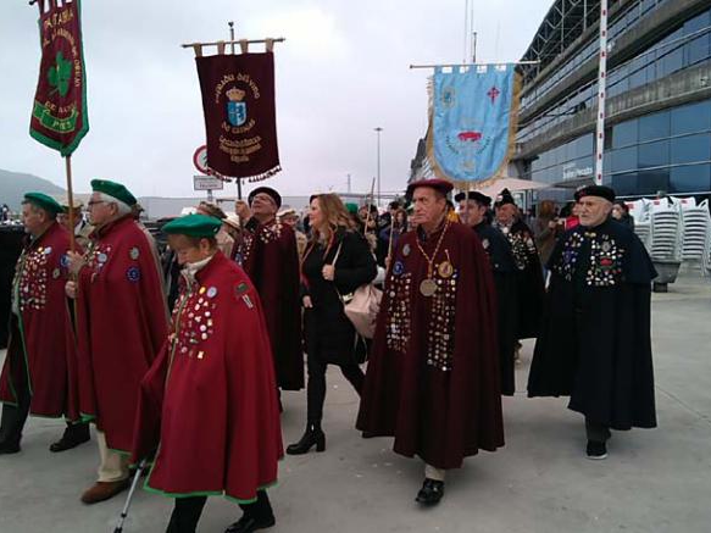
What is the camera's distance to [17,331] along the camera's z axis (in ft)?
13.9

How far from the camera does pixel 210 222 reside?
105 inches

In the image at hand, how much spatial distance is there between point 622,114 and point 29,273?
23.1 meters

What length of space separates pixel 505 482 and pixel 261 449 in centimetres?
185

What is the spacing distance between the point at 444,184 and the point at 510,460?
2054mm

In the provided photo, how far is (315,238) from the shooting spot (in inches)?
175

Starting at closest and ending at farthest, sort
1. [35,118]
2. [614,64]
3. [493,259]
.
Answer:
[35,118]
[493,259]
[614,64]

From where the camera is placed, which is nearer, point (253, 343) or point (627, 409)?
point (253, 343)

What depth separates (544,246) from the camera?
27.3 feet

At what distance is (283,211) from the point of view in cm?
626

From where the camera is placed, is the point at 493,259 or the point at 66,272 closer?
the point at 66,272

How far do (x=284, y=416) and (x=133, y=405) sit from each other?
6.22ft

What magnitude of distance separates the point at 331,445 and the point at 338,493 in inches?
32.0

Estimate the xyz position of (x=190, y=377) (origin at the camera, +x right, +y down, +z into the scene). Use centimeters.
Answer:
(-74, 50, 253)

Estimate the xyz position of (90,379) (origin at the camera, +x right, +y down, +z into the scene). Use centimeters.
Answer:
(-168, 72, 355)

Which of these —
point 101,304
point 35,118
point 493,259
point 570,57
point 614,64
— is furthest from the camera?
point 570,57

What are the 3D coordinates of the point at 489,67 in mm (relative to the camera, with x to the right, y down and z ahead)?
(1385, -2055, 5914)

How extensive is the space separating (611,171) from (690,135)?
5365mm

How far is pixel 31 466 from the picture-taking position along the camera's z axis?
409 centimetres

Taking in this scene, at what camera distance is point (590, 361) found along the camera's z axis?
4.10 m

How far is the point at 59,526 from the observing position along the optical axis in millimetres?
3225

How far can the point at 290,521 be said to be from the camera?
3.27m

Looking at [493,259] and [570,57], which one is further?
[570,57]
